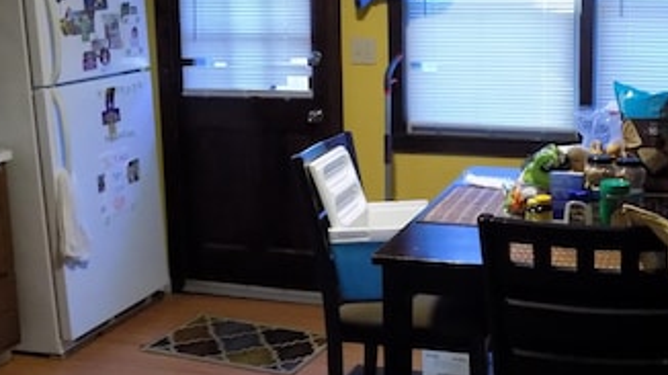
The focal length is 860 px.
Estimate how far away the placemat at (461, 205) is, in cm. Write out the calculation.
Opposite edges: (427, 207), (503, 212)
Physical size ≈ 21.8 cm
Apparent size = sqrt((503 - 427)^2 + (212 - 207)^2) = 76 px
Distance = focal length * physical size / apparent size = 860 * 21.8 / 76 = 246.7 cm
